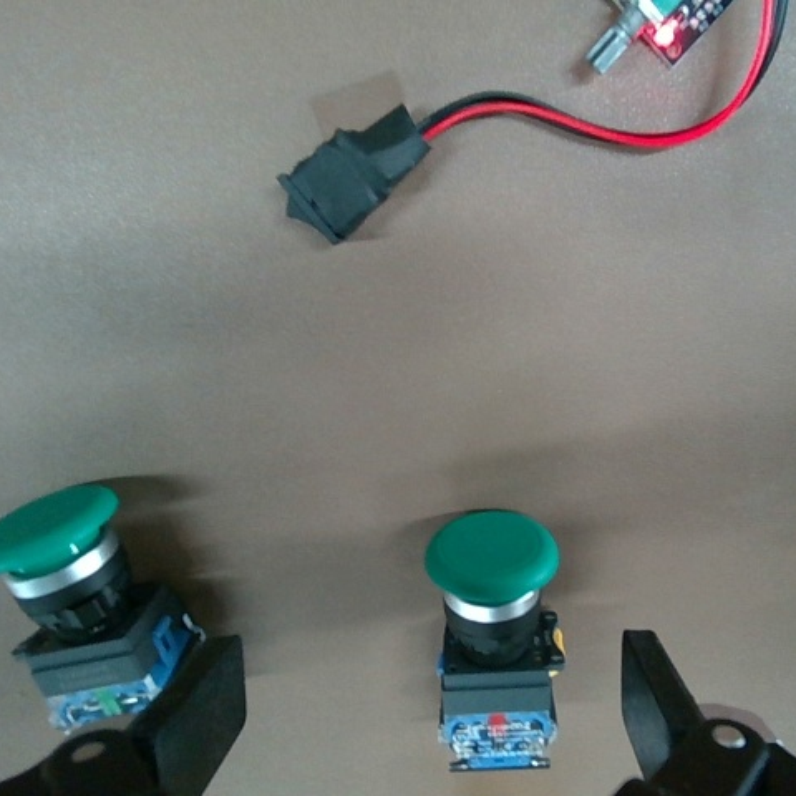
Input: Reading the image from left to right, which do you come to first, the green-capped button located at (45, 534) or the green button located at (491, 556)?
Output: the green-capped button
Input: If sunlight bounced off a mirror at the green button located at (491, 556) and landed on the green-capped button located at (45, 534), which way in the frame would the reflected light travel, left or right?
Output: left
